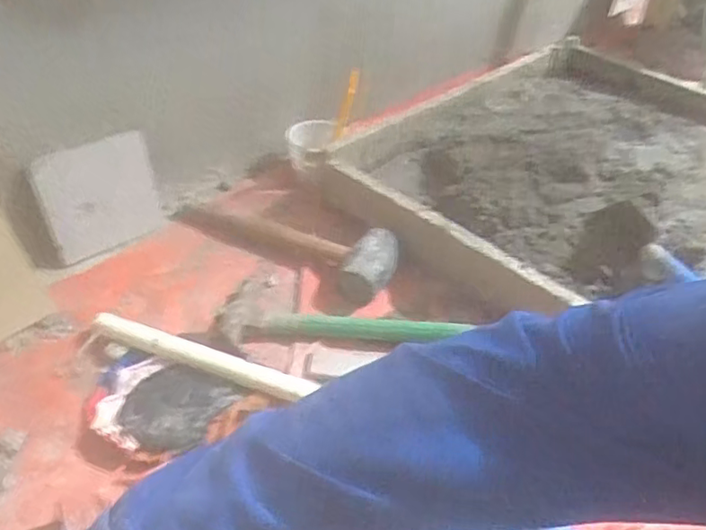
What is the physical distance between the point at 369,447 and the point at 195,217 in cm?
63.1

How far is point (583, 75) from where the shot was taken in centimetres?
117.3

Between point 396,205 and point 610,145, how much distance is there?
43.2 centimetres

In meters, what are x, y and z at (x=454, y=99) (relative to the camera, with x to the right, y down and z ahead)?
(0.165, -0.268, 0.976)

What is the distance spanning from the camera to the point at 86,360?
0.673m

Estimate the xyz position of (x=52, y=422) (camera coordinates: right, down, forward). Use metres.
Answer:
(-0.307, 0.161, 0.617)

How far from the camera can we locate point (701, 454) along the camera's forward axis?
25.6cm

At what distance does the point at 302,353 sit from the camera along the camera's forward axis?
712 mm

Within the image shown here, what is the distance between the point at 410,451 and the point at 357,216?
0.591 metres

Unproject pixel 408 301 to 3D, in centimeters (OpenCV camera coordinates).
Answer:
(7.1, 4.7, 77.6)

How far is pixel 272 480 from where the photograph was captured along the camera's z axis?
289 millimetres

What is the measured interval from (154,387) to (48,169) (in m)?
0.301

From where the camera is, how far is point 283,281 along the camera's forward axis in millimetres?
787

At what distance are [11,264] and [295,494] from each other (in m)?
0.551

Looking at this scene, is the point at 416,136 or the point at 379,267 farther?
the point at 416,136

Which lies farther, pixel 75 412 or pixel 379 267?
pixel 379 267

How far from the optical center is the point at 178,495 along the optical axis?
0.291 meters

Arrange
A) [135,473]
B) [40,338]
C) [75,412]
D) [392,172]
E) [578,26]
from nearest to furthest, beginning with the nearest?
[135,473]
[75,412]
[40,338]
[392,172]
[578,26]

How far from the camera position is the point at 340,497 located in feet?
0.961

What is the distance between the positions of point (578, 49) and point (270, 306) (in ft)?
2.760

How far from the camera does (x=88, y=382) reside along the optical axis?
0.656 m

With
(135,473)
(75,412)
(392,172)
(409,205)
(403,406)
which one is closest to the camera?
(403,406)
